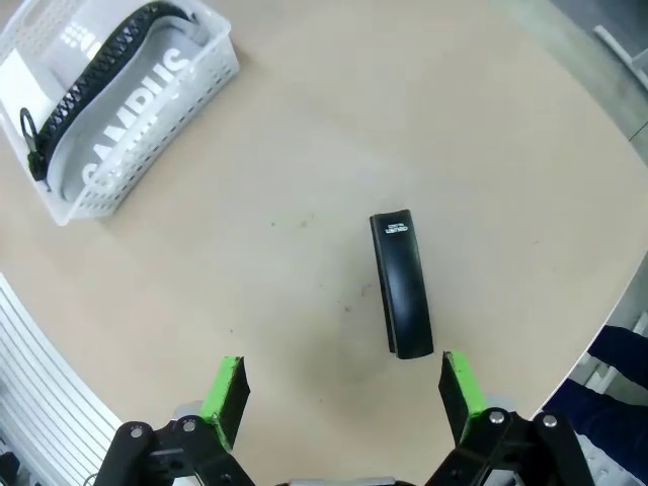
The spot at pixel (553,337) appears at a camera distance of 29.9 cm.
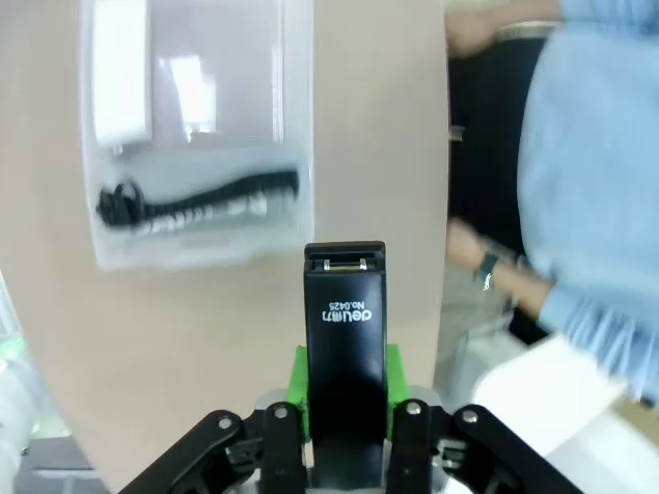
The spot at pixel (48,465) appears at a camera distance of 116.1 cm.
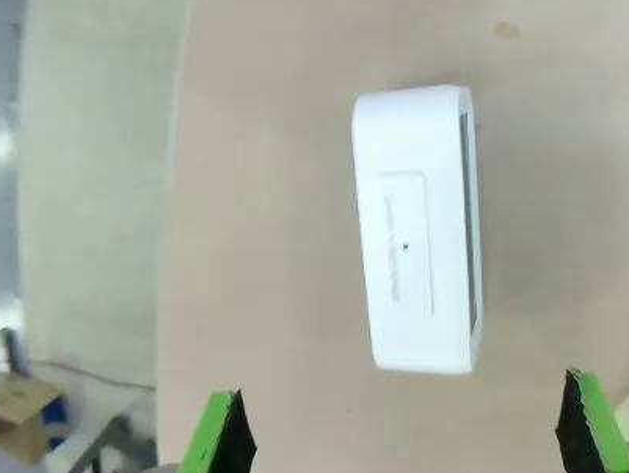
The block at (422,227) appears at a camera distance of 24.2 cm.
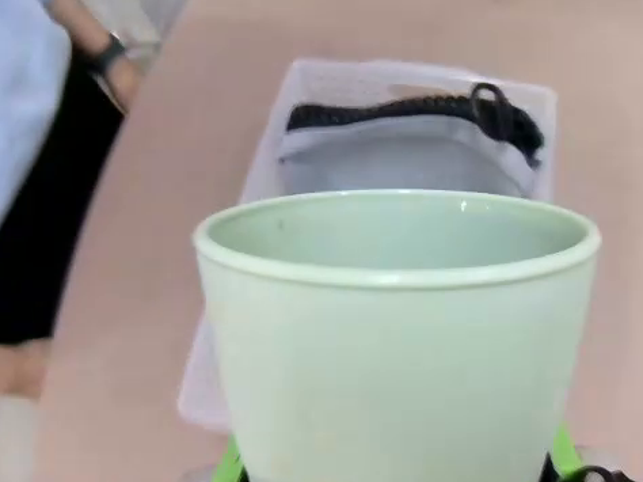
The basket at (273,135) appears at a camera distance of 37.5 cm.
